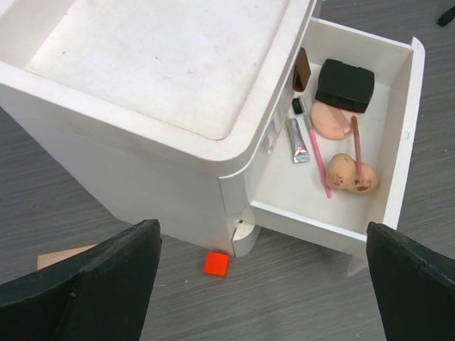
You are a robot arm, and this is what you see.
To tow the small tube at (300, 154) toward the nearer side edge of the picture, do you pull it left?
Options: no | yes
no
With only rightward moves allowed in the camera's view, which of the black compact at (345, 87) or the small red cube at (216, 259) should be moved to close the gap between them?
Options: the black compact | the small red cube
the small red cube
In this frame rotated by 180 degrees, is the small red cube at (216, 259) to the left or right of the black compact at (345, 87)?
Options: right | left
right
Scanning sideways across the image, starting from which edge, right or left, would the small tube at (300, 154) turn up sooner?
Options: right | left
right
